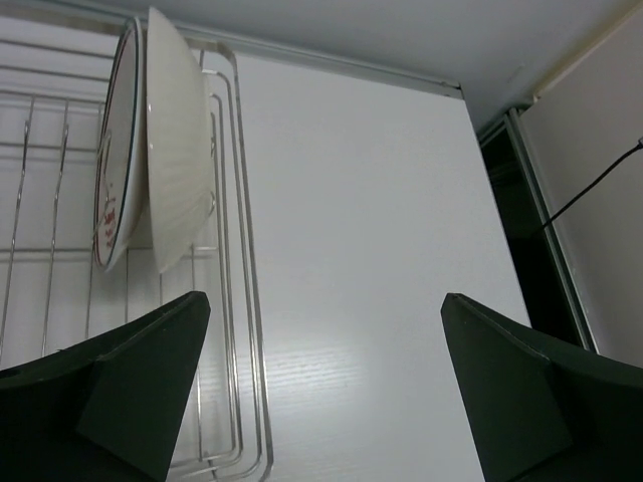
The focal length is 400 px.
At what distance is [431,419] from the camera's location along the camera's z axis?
444 millimetres

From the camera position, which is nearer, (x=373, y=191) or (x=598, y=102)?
(x=373, y=191)

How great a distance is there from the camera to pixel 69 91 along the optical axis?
1.413 feet

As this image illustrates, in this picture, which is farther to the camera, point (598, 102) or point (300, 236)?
point (598, 102)

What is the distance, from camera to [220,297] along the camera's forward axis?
16.17 inches

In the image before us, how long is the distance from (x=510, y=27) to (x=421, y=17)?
0.163 metres

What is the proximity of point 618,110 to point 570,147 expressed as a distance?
9.3cm

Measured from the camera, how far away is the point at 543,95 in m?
0.773

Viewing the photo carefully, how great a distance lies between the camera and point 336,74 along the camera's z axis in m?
0.596

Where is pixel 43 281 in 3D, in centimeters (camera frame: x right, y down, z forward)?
(-26.1, 3.3, 35.7)

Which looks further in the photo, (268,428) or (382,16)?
(382,16)

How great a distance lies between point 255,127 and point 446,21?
363mm

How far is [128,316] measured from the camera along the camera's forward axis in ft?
1.218

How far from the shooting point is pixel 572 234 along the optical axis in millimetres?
716

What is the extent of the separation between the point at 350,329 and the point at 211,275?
6.47 inches

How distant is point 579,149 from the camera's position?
704 mm

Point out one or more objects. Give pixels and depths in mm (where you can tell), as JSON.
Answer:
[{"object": "ribbed plate", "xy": [179, 131], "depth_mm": 252}, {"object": "white plate", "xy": [112, 180]}]

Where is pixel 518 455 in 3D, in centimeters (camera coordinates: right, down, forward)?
(4.4, 4.8, 9.0)
